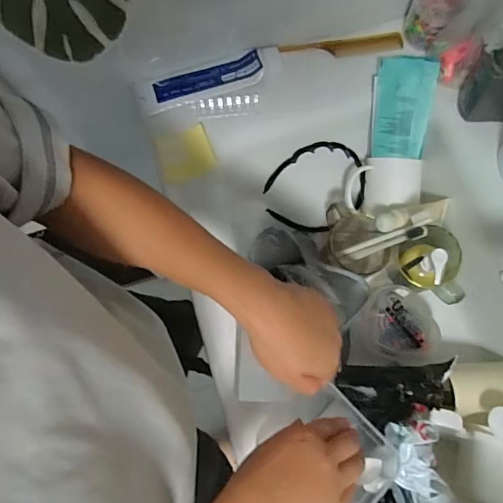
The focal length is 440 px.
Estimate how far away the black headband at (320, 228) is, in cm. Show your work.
Opposite edges: (263, 186), (365, 186)
Actual size ≈ 14.5 cm
Size in pixels = 365 - 263 = 102 px
Distance = focal length · actual size / size in pixels = 440 · 14.5 / 102 = 62.5 cm
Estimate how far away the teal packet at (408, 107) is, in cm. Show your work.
Opposite edges: (407, 55), (399, 158)
Actual size ≈ 13.4 cm
Size in pixels = √((407 - 399)² + (158 - 55)²) = 103 px
Distance = focal length · actual size / size in pixels = 440 · 13.4 / 103 = 57.2 cm
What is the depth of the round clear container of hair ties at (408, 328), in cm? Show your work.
Opposite edges: (397, 285), (397, 360)
Actual size ≈ 10.3 cm
Size in pixels = 360 - 285 = 75 px
Distance = focal length · actual size / size in pixels = 440 · 10.3 / 75 = 60.4 cm
